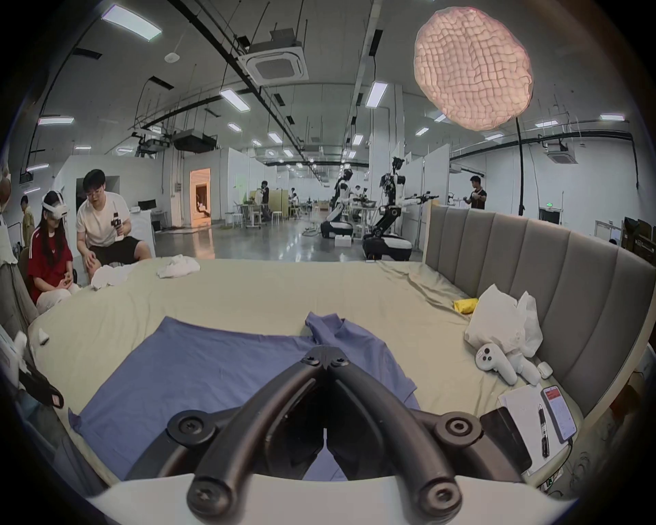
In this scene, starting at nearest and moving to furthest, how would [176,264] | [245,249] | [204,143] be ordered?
[176,264], [245,249], [204,143]

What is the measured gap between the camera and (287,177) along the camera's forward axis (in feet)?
21.413

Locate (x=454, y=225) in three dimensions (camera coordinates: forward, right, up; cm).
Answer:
(75.7, 57.9, 16.9)

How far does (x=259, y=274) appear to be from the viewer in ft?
2.835

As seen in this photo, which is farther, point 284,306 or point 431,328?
point 284,306

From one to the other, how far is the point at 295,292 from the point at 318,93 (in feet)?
22.418

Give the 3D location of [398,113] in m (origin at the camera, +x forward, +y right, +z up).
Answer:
(4.701, 2.240, 4.723)

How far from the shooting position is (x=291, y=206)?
6458mm

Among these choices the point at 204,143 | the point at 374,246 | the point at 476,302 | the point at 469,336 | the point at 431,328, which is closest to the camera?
the point at 469,336

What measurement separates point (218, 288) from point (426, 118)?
7748mm

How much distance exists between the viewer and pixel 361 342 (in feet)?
1.390

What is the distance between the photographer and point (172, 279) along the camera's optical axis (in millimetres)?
737

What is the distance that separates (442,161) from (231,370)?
121.42 inches

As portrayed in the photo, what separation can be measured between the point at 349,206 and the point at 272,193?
3451 mm

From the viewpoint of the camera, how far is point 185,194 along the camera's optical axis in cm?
576.5

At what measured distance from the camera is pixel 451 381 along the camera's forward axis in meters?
0.306

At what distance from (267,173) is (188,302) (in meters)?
6.988

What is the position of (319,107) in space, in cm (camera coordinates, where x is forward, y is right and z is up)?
(532.4, -30.8, 537.3)

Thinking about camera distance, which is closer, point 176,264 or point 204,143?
point 176,264

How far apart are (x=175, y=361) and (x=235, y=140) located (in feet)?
26.856

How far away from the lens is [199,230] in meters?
5.108

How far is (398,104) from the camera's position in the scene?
180.90 inches

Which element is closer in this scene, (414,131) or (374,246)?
(374,246)
